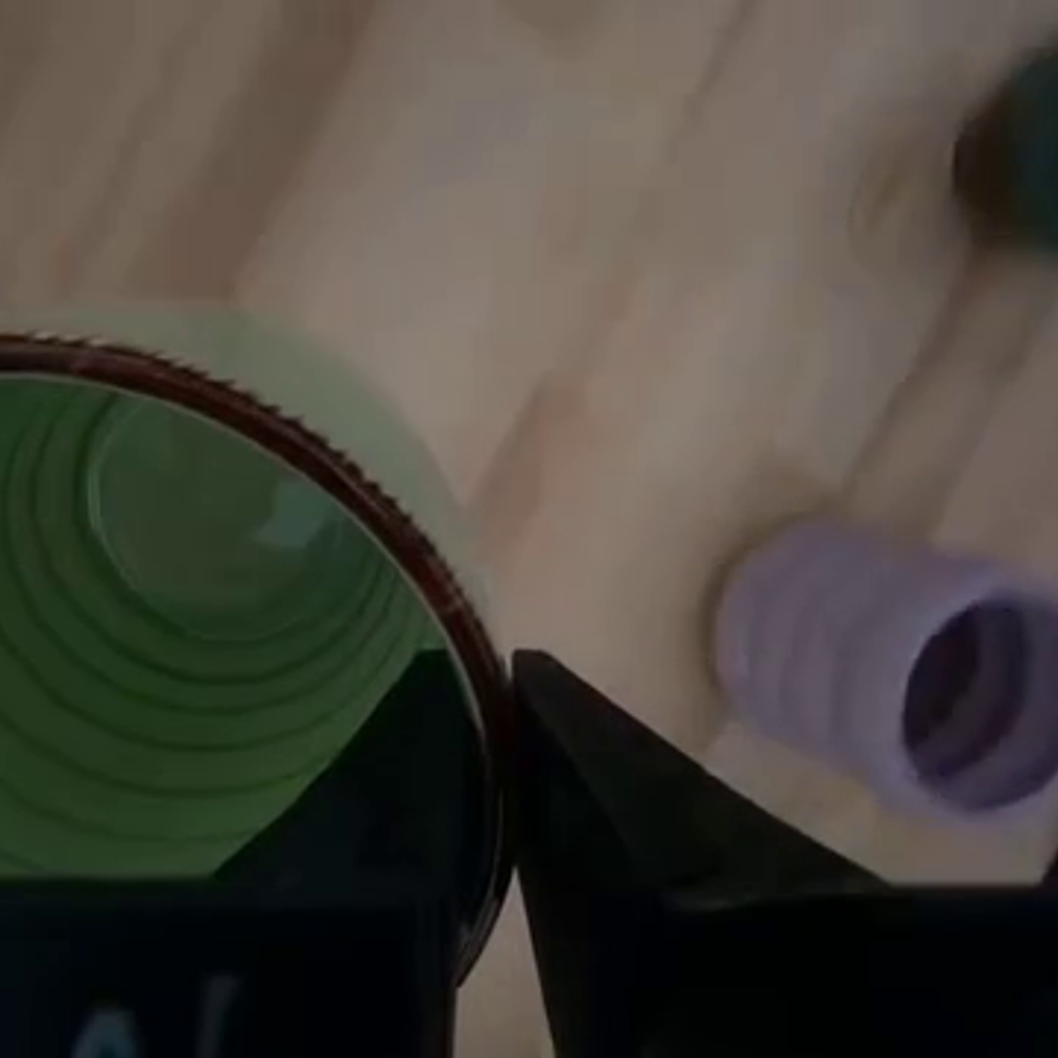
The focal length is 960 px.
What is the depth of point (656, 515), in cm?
37.1
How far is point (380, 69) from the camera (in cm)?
32.1
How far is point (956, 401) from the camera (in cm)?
39.2
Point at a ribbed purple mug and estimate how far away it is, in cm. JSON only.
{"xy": [847, 612], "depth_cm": 30.7}
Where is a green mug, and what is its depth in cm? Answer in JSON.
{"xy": [30, 583], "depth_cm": 14.1}
